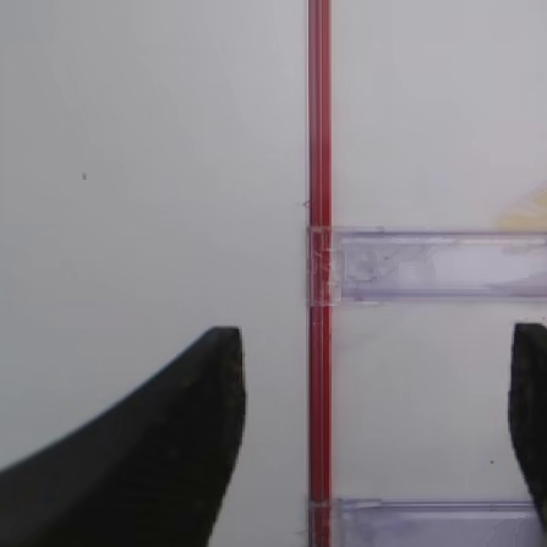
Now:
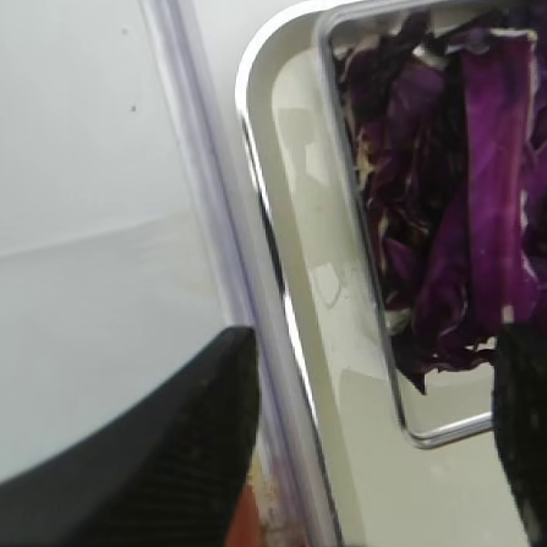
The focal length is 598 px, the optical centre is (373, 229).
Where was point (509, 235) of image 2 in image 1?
out of view
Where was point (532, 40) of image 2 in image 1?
out of view
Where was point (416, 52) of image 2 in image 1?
out of view
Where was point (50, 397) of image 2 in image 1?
[518, 70]
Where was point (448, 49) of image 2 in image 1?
out of view
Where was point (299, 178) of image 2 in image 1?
out of view
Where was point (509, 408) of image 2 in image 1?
on the gripper
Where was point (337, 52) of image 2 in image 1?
out of view
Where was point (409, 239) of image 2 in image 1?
out of view
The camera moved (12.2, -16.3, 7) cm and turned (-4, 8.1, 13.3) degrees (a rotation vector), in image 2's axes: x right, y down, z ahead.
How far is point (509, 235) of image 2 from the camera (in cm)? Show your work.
Same point in image 1: out of view, so can't triangulate
Depth by eye ≈ 18.8 cm
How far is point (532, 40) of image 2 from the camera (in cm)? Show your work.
Same point in image 1: out of view, so can't triangulate
Depth by eye ≈ 19.4 cm
